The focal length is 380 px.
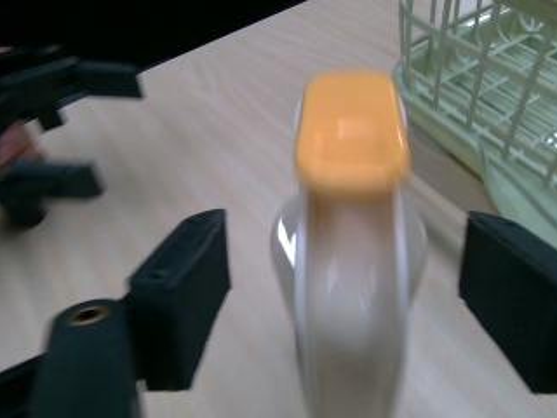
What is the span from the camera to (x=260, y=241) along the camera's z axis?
27.2cm

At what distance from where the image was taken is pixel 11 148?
0.237 m

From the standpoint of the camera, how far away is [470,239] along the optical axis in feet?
0.297

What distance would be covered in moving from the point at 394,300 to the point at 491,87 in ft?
0.916

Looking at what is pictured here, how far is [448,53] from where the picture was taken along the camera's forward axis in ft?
1.015

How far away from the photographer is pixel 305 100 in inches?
3.78

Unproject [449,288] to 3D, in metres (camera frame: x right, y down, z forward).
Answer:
(0.109, 0.050, 0.231)

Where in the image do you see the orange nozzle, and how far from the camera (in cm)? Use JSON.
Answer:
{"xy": [352, 131], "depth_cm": 8.6}

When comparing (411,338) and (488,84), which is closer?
(411,338)

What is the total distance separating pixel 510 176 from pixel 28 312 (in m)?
0.338

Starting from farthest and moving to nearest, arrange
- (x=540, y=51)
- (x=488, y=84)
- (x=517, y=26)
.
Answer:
1. (x=517, y=26)
2. (x=488, y=84)
3. (x=540, y=51)

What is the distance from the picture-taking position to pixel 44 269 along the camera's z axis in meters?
0.283

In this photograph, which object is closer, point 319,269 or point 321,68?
point 319,269

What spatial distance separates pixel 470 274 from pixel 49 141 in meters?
0.388

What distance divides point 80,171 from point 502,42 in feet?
1.157

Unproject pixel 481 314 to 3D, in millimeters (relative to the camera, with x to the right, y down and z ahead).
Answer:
(49, 26, 88)

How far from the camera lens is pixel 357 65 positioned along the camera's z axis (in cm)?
38.1

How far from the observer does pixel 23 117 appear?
26.2 centimetres
